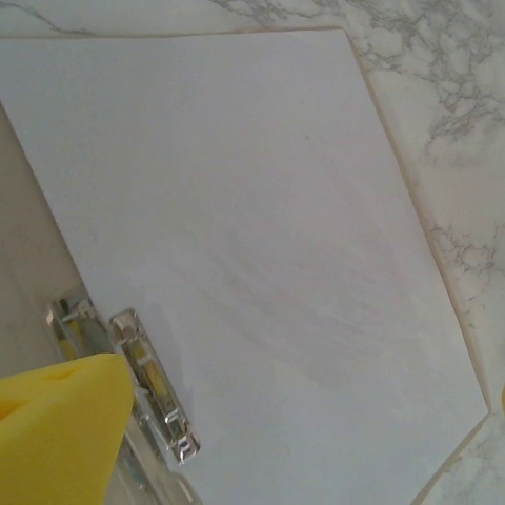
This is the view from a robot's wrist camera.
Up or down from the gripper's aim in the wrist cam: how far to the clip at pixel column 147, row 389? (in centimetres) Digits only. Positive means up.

-6.4

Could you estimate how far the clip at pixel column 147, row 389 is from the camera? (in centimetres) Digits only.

17.3

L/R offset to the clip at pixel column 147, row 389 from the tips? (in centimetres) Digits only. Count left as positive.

7.2

